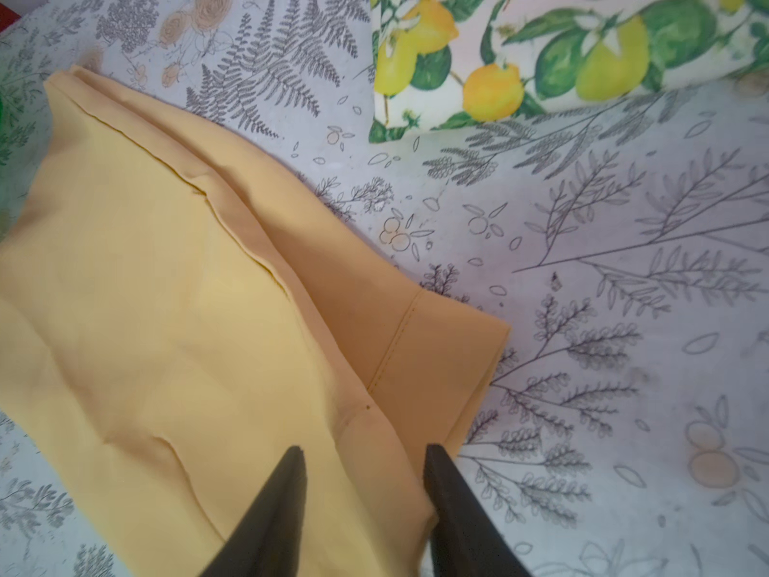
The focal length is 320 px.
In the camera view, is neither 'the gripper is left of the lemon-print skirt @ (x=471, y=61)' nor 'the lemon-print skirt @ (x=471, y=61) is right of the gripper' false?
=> yes
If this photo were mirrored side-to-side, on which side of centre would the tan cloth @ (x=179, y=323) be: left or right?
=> right
